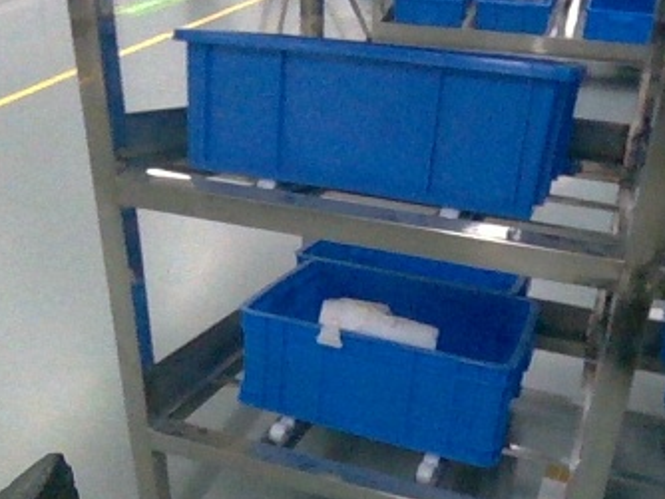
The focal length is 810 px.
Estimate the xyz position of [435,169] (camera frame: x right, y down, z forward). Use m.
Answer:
(0.117, -0.090, 0.930)

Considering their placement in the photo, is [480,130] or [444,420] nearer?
[480,130]

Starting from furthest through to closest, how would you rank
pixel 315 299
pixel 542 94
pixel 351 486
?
pixel 315 299
pixel 351 486
pixel 542 94

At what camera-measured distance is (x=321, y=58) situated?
943 mm

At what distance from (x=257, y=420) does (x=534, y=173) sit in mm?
931

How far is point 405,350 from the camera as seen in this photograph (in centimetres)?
113.1

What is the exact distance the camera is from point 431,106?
90.9 cm

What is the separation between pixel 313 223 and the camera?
0.945 m

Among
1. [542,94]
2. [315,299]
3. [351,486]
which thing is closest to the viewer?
[542,94]

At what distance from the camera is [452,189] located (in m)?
0.930

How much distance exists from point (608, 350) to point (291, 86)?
1.551ft

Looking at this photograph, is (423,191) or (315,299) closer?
(423,191)

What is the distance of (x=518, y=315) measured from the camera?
137.7cm

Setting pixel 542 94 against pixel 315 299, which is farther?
pixel 315 299

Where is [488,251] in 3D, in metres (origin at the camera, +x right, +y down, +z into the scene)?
(0.171, 0.003, 0.883)

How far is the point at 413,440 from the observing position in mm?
1171

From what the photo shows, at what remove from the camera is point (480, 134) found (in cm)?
90.1

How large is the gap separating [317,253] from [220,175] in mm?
541

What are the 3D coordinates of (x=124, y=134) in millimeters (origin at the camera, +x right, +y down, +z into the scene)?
(-261, -145, 1030)

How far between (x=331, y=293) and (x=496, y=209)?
614mm

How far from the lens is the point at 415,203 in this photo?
3.151 feet

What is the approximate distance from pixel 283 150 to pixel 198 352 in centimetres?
51.8

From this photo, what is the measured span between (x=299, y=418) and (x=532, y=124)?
0.591m
